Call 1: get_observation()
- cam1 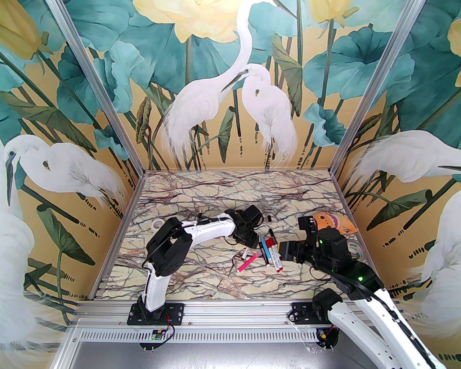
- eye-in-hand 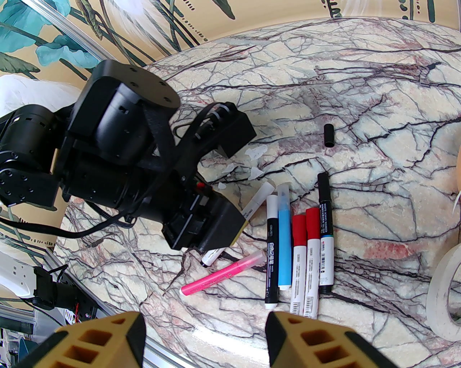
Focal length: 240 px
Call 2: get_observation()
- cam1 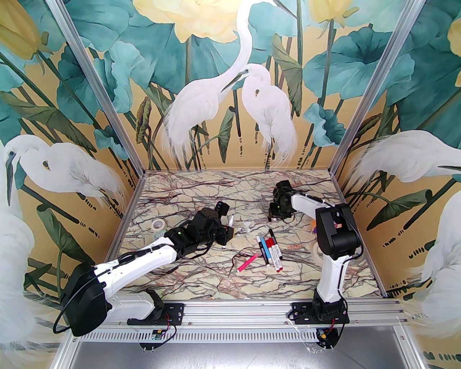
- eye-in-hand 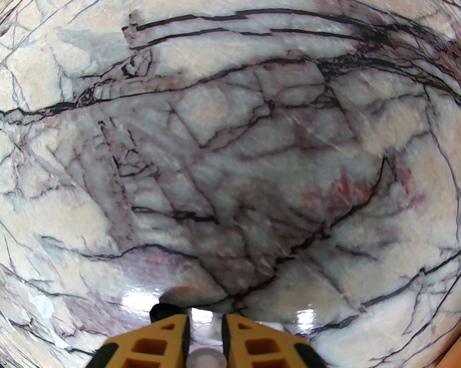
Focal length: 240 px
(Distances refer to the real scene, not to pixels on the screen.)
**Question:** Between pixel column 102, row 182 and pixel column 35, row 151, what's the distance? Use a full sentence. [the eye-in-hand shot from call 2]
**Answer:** The vector from pixel column 102, row 182 to pixel column 35, row 151 has a length of 5.9 centimeters.

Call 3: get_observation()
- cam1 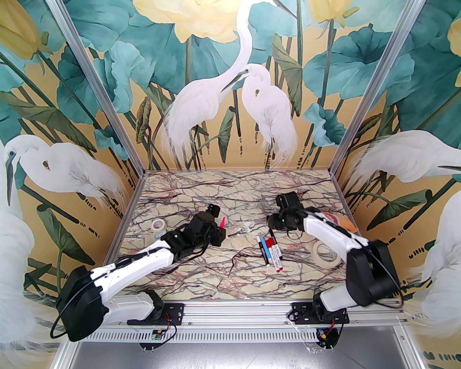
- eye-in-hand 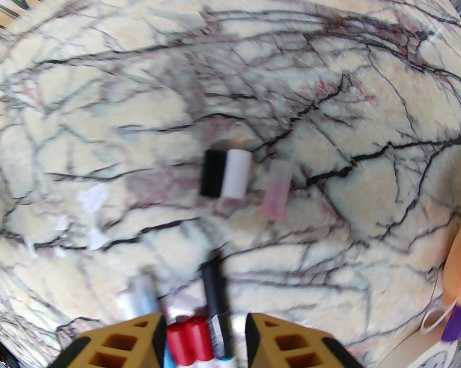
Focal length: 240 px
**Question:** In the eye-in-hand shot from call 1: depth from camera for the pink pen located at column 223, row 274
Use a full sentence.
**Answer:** Along the camera's viewing axis, the pink pen located at column 223, row 274 is 29.7 centimeters out.

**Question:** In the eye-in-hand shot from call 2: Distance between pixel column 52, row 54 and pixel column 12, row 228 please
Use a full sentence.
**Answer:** The 3D distance between pixel column 52, row 54 and pixel column 12, row 228 comes to 12.5 centimeters.

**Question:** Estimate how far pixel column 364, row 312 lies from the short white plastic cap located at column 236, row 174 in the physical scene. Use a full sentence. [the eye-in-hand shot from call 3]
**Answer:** The actual distance between the short white plastic cap located at column 236, row 174 and pixel column 364, row 312 is close to 15.1 centimeters.

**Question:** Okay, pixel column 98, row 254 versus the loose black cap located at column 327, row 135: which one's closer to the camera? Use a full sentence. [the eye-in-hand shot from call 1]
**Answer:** Looking at pixel column 98, row 254 and the loose black cap located at column 327, row 135, what sits nearer the lens is the loose black cap located at column 327, row 135.

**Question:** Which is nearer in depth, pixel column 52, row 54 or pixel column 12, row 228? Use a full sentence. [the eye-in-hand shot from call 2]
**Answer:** Out of pixel column 52, row 54 and pixel column 12, row 228, closest to the camera is pixel column 52, row 54.

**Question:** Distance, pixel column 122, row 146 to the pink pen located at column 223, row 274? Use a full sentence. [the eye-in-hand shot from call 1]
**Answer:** The distance from pixel column 122, row 146 to the pink pen located at column 223, row 274 is 21.2 centimeters.

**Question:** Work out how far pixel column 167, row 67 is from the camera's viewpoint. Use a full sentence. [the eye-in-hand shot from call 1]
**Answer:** In camera coordinates, pixel column 167, row 67 has a depth of 65.7 centimeters.

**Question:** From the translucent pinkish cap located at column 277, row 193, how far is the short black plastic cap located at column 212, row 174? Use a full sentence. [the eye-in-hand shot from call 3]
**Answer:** The actual distance between the translucent pinkish cap located at column 277, row 193 and the short black plastic cap located at column 212, row 174 is close to 4.5 centimeters.

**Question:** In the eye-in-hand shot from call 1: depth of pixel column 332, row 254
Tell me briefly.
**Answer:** Pixel column 332, row 254 is at a depth of 23.3 centimeters.

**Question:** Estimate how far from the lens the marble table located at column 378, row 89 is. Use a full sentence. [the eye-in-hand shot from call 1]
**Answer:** The distance from the camera to the marble table located at column 378, row 89 is 27.6 centimeters.

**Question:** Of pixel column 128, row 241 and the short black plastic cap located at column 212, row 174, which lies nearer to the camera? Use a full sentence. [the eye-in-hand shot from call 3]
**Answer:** Checking pixel column 128, row 241 against the short black plastic cap located at column 212, row 174, the one with less depth is the short black plastic cap located at column 212, row 174.

